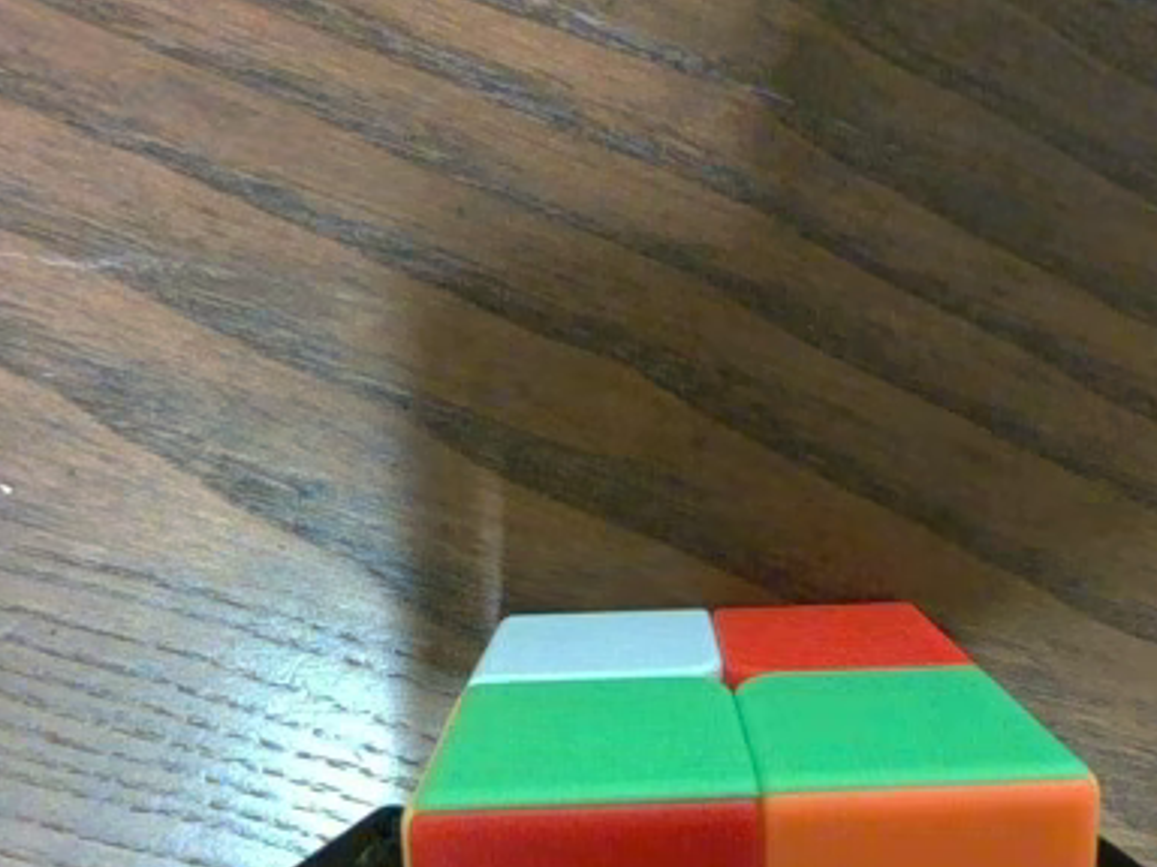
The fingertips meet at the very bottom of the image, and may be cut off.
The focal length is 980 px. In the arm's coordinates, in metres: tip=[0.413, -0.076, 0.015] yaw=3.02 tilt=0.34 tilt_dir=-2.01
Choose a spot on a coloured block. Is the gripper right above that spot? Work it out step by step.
Coloured block: at (793, 636)
Spot straight below the gripper: (699, 862)
Offset right in the picture ≈ 0.011 m
Offset up in the picture ≈ 0.019 m
Picture right, in the arm's axes = (cos(yaw), sin(yaw)) = (cos(3.02), sin(3.02)) = (-0.993, 0.121)
Picture up, in the arm's axes = (-sin(yaw), cos(yaw)) = (-0.121, -0.993)
Move = offset right × picture right + offset up × picture up = 0.011 × (-0.993, 0.121) + 0.019 × (-0.121, -0.993) = (-0.013, -0.018) m
New position = tip + move = (0.413, -0.076) + (-0.013, -0.018) = (0.400, -0.094) m
Distance to move = √((-0.013)² + (-0.018)²) = 0.022 m
Lined up (within 0.02 m)? 0.022 ≥ 0.02, so no
